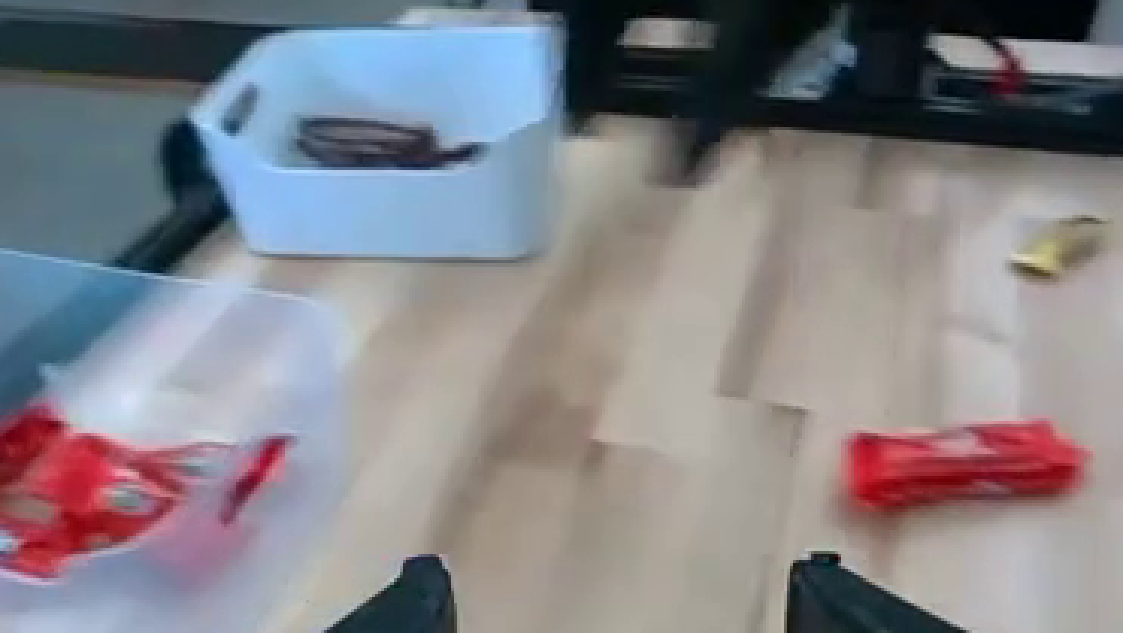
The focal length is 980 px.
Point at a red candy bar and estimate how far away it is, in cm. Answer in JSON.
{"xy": [982, 461], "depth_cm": 38.5}
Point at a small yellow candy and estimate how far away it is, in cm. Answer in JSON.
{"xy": [1067, 240], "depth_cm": 51.2}
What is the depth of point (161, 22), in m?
3.505
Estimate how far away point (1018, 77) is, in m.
0.614
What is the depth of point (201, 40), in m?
3.338
